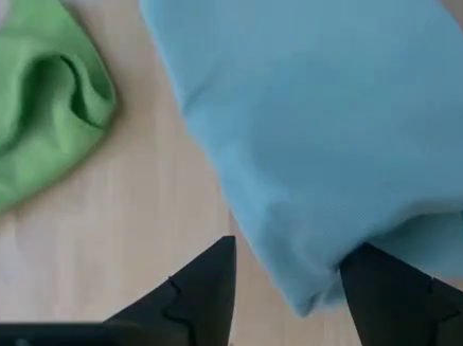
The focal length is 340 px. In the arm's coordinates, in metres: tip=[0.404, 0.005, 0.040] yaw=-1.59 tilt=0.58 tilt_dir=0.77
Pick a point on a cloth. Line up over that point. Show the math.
Cloth: at (20, 99)
Where the gripper would land: (295, 250)
Gap right in the image ≈ -0.174 m
Gap up in the image ≈ 0.080 m
Image right, in the arm's axes = (cos(yaw), sin(yaw)) = (cos(-1.59), sin(-1.59)) = (-0.019, -1.000)
Image up, in the arm's axes = (-sin(yaw), cos(yaw)) = (1.000, -0.019)
Move = gap right × image right + gap up × image up = -0.174 × (-0.019, -1.000) + 0.080 × (1.000, -0.019) = (0.083, 0.172) m
Target = tip + move = (0.404, 0.005) + (0.083, 0.172) = (0.487, 0.177) m
Length of the move = √(0.083² + 0.172²) = 0.191 m
Lined up to begin with (within 0.02 m)? 0.191 ≥ 0.02, so no
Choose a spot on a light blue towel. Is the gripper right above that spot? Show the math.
Light blue towel: at (367, 132)
Where the gripper would land: (295, 250)
Gap right in the image ≈ 0.021 m
Gap up in the image ≈ 0.041 m
Image right, in the arm's axes = (cos(yaw), sin(yaw)) = (cos(-1.59), sin(-1.59)) = (-0.019, -1.000)
Image up, in the arm's axes = (-sin(yaw), cos(yaw)) = (1.000, -0.019)
Move = gap right × image right + gap up × image up = 0.021 × (-0.019, -1.000) + 0.041 × (1.000, -0.019) = (0.041, -0.022) m
Target = tip + move = (0.404, 0.005) + (0.041, -0.022) = (0.445, -0.017) m
Length of the move = √(0.041² + (-0.022)²) = 0.047 m
Lined up (within 0.02 m)? 0.047 ≥ 0.02, so no
